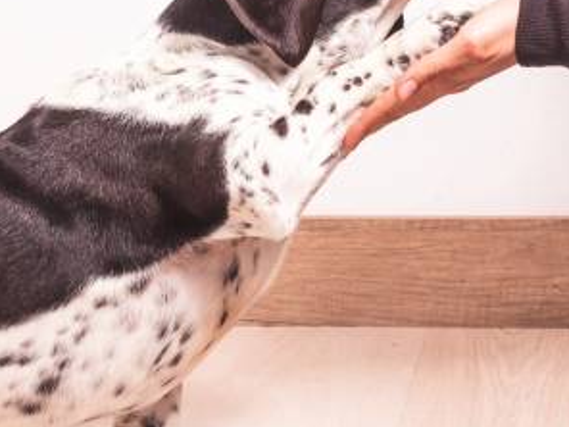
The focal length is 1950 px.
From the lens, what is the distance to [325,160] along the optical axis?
102 inches

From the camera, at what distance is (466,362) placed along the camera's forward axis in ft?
11.9

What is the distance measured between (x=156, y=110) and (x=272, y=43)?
0.65 ft

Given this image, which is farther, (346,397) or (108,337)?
(346,397)

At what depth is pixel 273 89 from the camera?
2.68 m

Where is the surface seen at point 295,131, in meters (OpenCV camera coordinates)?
(0.01, -0.11, 2.56)

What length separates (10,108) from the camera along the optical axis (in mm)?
3908

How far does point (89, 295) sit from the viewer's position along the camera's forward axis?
264 cm

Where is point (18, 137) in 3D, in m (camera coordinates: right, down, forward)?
(-0.37, -0.11, 2.74)

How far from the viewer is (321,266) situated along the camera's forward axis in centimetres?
389

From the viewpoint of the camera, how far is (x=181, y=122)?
2.62 meters

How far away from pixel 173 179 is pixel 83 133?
16 centimetres

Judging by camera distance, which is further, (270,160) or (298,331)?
(298,331)

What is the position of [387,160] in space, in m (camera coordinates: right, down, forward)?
(0.20, -0.10, 3.82)

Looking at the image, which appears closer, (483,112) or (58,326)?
(58,326)

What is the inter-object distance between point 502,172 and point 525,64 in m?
1.39

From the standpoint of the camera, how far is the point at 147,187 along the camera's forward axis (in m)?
2.63

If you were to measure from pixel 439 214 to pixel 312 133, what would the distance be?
1.30 meters

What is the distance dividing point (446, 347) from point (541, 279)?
9.6 inches

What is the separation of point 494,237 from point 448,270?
113mm

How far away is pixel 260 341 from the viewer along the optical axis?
3.84 m
